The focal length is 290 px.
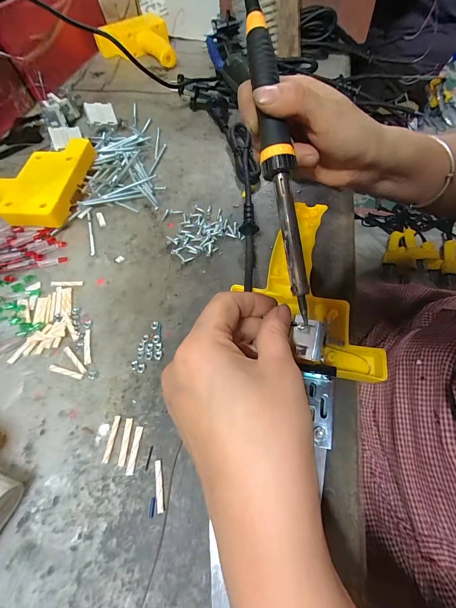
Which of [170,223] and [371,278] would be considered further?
[371,278]

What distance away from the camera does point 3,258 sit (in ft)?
1.014

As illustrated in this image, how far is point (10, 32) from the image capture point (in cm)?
40.0

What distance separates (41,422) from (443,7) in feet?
4.192

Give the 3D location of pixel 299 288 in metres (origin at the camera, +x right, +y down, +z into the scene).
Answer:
(0.049, -0.012, 0.195)

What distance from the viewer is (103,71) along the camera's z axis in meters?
0.518

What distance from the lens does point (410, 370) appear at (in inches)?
13.00

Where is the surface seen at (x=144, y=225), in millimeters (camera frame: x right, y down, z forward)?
(-93, -91, 332)

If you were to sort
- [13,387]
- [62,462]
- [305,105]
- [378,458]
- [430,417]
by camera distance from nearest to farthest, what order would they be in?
[305,105] < [62,462] < [13,387] < [430,417] < [378,458]

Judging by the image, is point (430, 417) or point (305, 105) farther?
point (430, 417)

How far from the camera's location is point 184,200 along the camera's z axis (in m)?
0.348

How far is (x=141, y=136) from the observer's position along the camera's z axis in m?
0.392

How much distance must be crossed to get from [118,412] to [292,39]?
62.8 centimetres

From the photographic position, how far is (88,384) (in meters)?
0.255

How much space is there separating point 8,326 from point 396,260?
1.254m

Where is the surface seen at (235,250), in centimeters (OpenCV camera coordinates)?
(1.0, -5.9, 30.5)

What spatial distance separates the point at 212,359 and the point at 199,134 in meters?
0.386

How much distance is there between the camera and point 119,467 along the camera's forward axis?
225 mm

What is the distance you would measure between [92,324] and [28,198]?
165 mm

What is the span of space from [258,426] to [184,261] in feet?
0.688

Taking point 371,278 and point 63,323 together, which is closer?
point 63,323

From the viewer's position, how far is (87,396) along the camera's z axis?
0.823 feet

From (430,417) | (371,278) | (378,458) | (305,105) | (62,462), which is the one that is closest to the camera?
(305,105)
